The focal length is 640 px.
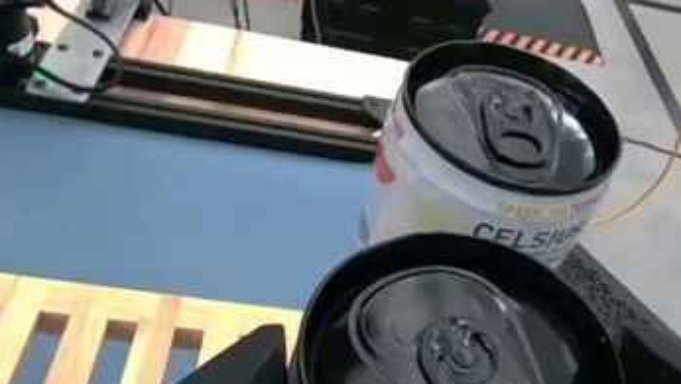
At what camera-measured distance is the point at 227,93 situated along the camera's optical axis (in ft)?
2.018

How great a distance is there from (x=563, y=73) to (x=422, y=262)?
7.9cm

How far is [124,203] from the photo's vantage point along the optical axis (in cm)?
51.7

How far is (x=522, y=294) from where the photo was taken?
0.112m

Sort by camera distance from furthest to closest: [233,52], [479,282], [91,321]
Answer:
[233,52] > [91,321] > [479,282]

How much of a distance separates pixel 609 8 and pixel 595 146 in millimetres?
2977

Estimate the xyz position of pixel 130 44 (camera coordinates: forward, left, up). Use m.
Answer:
(0.658, 0.204, 0.144)

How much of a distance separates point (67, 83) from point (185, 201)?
0.156 metres

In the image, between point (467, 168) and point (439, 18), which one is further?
point (439, 18)

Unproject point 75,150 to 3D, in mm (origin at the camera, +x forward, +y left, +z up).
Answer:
(549, 217, 33)

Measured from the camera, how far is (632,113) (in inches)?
88.55

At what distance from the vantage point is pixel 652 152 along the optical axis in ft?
6.897

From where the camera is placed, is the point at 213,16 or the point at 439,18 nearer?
the point at 439,18

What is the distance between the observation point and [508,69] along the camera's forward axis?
16.6cm

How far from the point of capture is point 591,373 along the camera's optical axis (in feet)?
0.332

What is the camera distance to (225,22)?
7.012 feet

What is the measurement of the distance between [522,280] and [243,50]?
1.996 ft

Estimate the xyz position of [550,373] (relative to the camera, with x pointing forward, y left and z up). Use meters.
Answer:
(0.101, -0.035, -0.030)

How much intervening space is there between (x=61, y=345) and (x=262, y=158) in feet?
1.103

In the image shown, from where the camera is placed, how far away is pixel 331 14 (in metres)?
1.907

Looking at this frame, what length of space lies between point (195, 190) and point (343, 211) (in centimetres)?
12.3

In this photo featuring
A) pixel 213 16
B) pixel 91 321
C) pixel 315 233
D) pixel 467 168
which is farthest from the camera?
pixel 213 16
